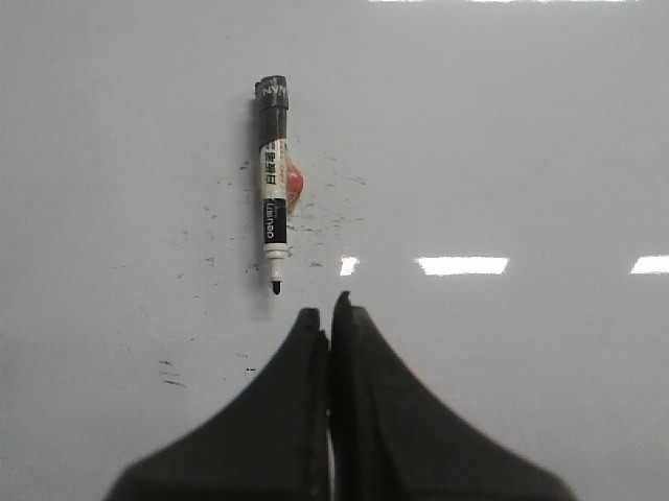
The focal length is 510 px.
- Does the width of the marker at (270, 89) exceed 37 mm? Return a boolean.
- False
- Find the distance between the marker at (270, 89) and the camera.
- Roughly 32.2 cm.
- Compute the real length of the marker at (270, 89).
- It measures roughly 13.3 cm.
